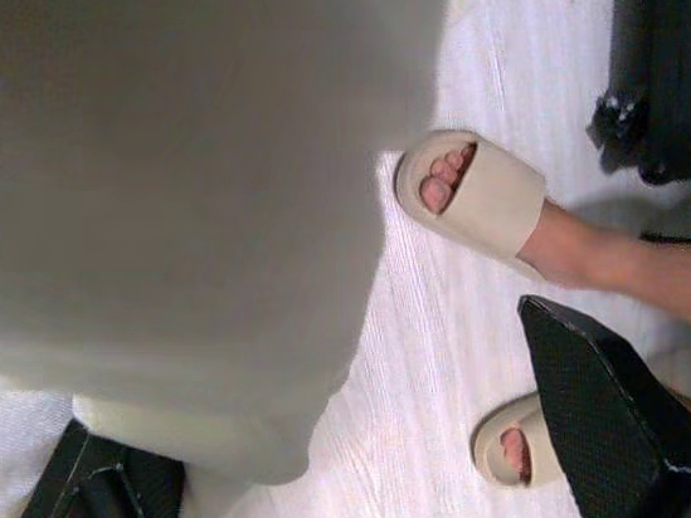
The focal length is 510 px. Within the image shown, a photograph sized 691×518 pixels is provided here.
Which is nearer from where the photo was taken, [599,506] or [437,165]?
[599,506]

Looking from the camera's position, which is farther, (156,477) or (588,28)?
(588,28)

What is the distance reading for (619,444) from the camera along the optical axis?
77 millimetres

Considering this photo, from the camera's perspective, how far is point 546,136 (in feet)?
1.830

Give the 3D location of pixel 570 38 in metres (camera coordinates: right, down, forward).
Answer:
(0.242, -0.238, 0.549)

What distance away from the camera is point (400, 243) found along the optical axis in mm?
527

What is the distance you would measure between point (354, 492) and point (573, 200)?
41.1 centimetres

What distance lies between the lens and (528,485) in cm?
63.8

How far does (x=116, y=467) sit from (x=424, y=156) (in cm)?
40.9

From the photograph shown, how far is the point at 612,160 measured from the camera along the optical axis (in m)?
0.599

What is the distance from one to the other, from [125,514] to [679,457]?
0.248 feet

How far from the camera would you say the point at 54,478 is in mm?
66

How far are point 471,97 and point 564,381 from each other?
463 millimetres

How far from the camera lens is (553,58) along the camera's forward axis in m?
0.542

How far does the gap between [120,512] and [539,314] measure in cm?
8.3

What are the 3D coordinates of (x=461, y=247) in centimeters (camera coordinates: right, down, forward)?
(12.6, -1.3, 56.1)

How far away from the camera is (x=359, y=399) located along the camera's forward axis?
1.788 feet

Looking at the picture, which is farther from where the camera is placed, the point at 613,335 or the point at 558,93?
the point at 558,93

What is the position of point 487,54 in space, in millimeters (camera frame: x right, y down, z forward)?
(141, -204, 505)

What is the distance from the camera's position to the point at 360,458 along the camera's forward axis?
56.2 cm
